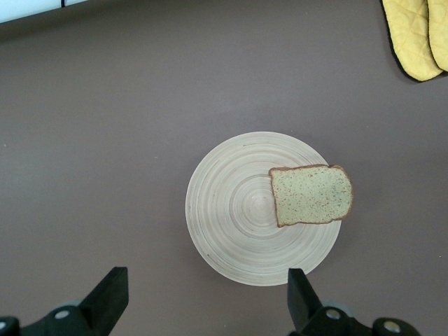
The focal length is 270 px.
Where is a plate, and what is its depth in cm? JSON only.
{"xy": [238, 210], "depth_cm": 54.8}
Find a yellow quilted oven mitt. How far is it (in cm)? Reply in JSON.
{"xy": [416, 36], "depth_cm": 49.5}
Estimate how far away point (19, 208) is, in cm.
58.8
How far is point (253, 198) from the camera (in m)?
0.545
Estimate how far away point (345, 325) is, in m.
0.097
